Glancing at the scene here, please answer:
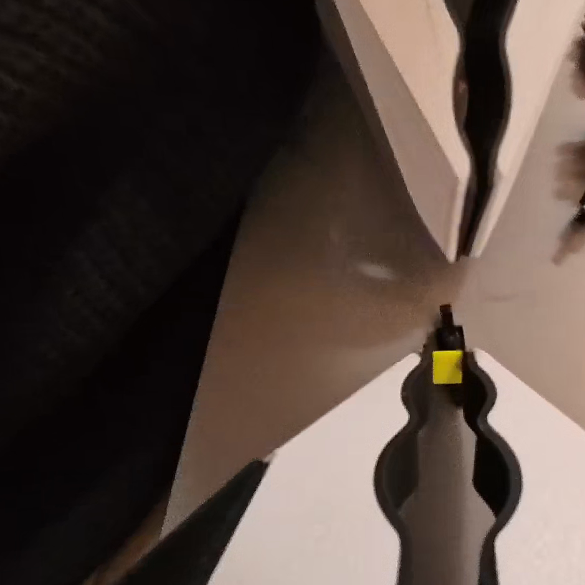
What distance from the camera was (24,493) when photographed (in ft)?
0.611

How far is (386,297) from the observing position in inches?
6.76

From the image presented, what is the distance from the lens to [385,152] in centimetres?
13.9

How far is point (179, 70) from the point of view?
0.157 m

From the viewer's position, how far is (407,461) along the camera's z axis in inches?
3.89

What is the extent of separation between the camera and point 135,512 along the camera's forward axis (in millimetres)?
199

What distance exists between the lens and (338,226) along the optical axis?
183mm

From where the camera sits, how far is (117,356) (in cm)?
18.4
